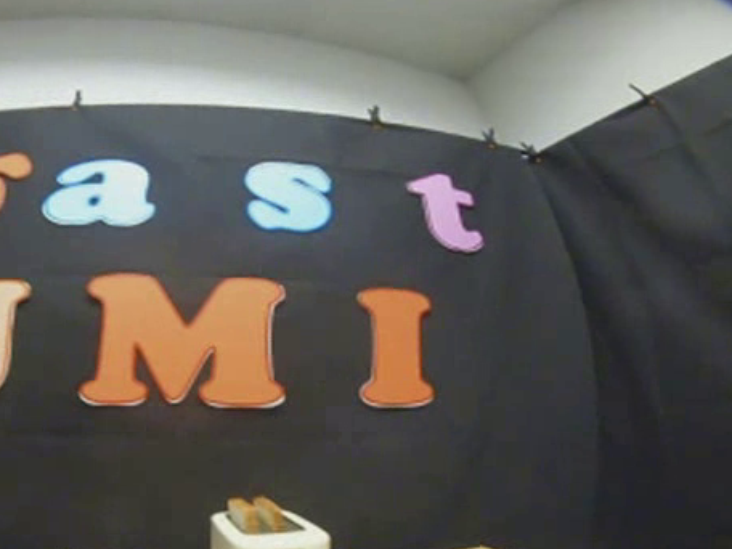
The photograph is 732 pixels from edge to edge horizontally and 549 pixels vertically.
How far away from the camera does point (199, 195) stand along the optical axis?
1.017 metres

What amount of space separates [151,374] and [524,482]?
826 millimetres

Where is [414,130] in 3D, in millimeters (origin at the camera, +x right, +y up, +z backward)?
(146, 414, -1289)

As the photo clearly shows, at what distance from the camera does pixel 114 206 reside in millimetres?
945

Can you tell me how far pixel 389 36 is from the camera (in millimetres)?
2064

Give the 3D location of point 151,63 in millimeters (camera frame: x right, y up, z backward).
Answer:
(-641, 875, -1587)

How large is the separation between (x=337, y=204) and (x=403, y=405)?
48.8 centimetres

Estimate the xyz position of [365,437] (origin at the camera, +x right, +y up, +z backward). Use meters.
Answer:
(0.008, -0.348, -0.959)

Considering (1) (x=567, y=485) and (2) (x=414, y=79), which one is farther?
(2) (x=414, y=79)

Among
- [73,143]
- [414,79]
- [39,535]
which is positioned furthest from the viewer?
[414,79]

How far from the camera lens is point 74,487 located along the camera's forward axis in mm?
729

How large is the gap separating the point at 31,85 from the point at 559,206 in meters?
1.572

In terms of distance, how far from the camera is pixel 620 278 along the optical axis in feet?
3.653

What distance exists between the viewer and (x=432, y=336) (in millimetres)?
1083

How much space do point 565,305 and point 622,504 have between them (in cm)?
52.7

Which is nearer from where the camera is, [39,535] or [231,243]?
[39,535]

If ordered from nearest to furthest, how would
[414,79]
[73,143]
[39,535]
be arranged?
1. [39,535]
2. [73,143]
3. [414,79]

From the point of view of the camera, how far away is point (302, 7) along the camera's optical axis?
187.7 centimetres

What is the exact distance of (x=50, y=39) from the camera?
1463 millimetres

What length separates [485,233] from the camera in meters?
1.235

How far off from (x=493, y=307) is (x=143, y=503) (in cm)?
86.3

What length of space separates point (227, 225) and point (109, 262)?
24.4 cm

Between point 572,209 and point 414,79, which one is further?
point 414,79
